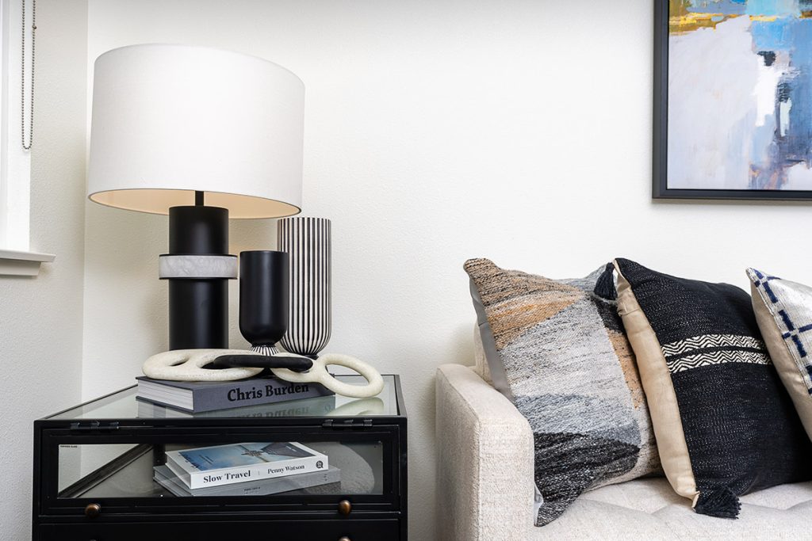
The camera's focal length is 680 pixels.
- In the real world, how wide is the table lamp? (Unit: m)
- 0.43 m.
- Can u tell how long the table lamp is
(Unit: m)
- 0.60 m.
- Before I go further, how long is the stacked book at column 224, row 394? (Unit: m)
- 0.36 m.
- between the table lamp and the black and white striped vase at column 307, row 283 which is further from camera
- The black and white striped vase.
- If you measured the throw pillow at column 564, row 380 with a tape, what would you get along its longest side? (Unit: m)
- 0.45 m.
